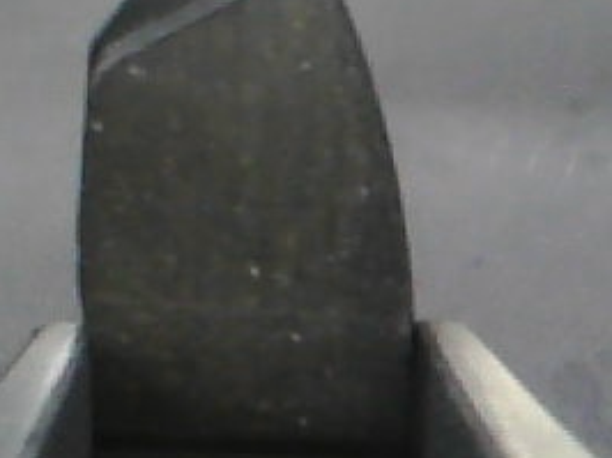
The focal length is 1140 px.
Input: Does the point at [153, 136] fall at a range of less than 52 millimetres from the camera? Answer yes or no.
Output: No.
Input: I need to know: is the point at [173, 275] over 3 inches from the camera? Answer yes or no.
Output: Yes.
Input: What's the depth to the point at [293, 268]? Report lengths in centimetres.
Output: 12.4 centimetres.
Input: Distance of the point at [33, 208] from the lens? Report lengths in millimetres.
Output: 583 millimetres.
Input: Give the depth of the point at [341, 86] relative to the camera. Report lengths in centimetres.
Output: 12.2 centimetres.
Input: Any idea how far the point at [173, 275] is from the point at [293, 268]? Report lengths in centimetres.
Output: 1.3 centimetres.
